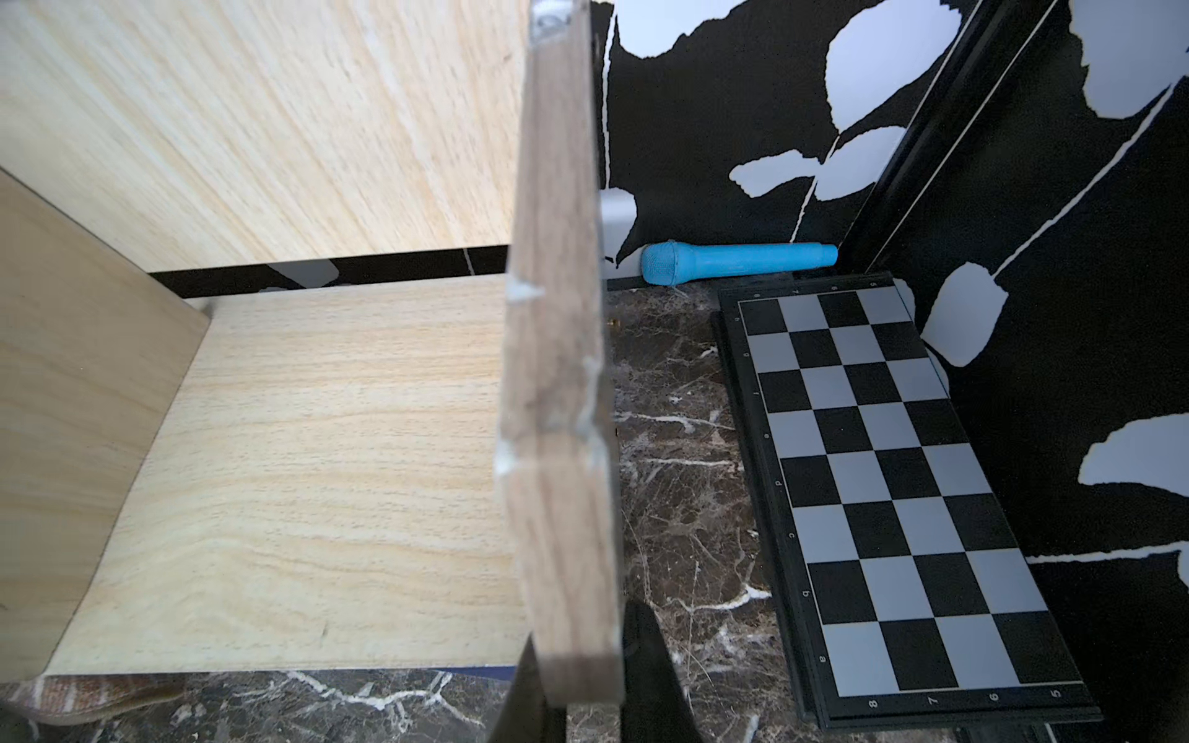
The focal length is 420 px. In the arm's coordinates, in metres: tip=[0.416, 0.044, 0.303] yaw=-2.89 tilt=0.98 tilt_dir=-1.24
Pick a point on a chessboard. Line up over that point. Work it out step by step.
Chessboard: pixel (918, 628)
Spot straight below the gripper: (606, 623)
Gap right in the image ≈ 0.208 m
Gap up in the image ≈ 0.001 m
Image right, in the arm's axes = (cos(yaw), sin(yaw)) = (cos(-2.89), sin(-2.89)) = (-0.969, -0.249)
Image up, in the arm's axes = (-sin(yaw), cos(yaw)) = (0.249, -0.969)
Move = gap right * image right + gap up * image up = 0.208 * (-0.969, -0.249) + 0.001 * (0.249, -0.969) = (-0.201, -0.053) m
Goal = tip + move = (0.416, 0.044) + (-0.201, -0.053) = (0.215, -0.009) m
Distance to move = sqrt((-0.201)^2 + (-0.053)^2) = 0.208 m
Lined up before moving (within 0.02 m)? 0.208 >= 0.02, so no
